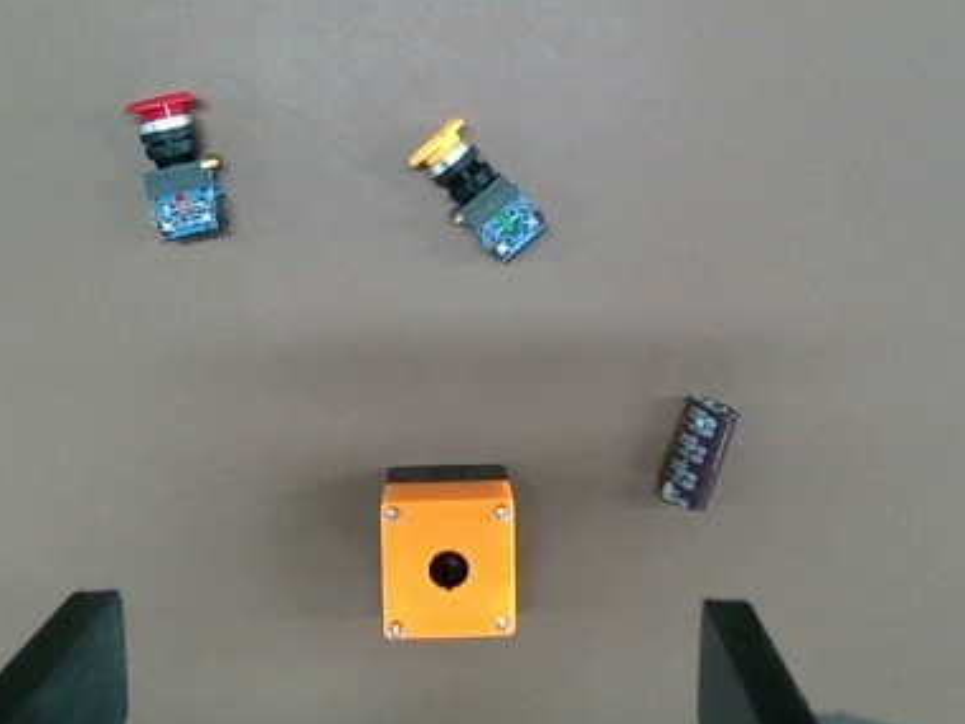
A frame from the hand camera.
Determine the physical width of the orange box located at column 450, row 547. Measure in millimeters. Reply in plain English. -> The estimated width of the orange box located at column 450, row 547 is 74 mm.
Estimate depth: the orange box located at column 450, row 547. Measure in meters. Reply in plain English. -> The distance from the camera to the orange box located at column 450, row 547 is 0.530 m.
